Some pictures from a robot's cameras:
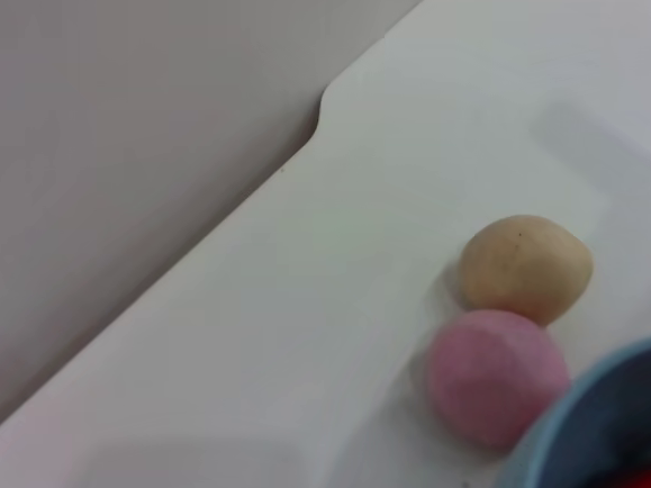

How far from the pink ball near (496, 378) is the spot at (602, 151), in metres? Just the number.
0.205

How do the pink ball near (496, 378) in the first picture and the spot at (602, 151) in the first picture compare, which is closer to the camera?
pink ball near (496, 378) in the first picture

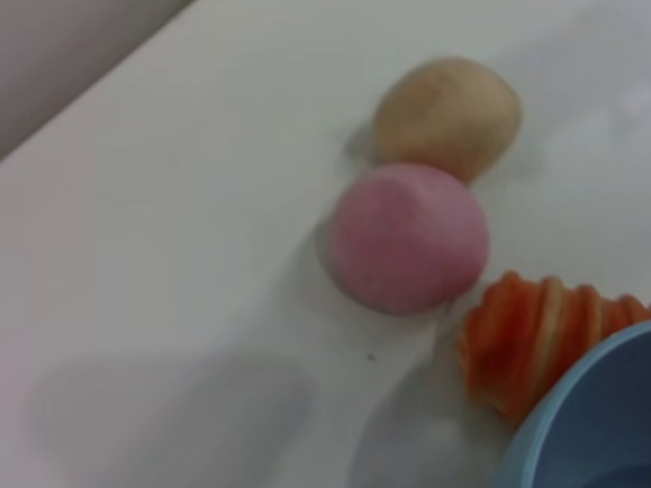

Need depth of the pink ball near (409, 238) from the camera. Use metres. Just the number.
0.256

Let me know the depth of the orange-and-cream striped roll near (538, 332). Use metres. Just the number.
0.238

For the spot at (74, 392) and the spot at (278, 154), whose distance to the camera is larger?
spot at (278, 154)

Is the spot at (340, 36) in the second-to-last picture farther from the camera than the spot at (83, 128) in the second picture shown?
yes

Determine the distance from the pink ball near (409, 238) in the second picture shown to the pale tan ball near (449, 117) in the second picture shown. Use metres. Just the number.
0.061

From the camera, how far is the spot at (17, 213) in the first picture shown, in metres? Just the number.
0.307

